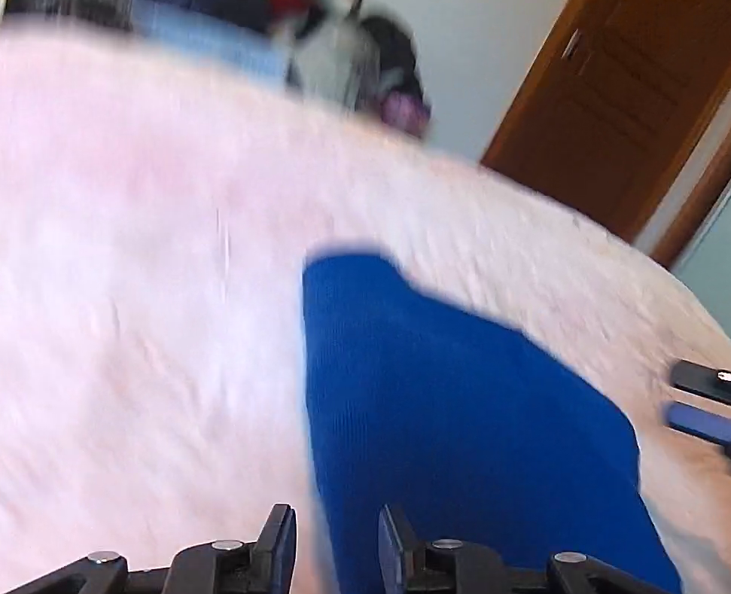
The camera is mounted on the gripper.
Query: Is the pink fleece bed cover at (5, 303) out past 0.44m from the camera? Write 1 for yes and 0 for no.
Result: 0
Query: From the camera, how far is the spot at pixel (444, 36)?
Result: Approximately 2.30m.
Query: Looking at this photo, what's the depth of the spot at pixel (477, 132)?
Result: Approximately 2.53m.
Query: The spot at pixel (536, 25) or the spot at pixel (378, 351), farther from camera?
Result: The spot at pixel (536, 25).
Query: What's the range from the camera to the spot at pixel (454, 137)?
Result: Approximately 2.54m.
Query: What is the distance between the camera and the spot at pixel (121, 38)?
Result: Approximately 0.76m.
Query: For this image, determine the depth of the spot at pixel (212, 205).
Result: Approximately 0.40m.
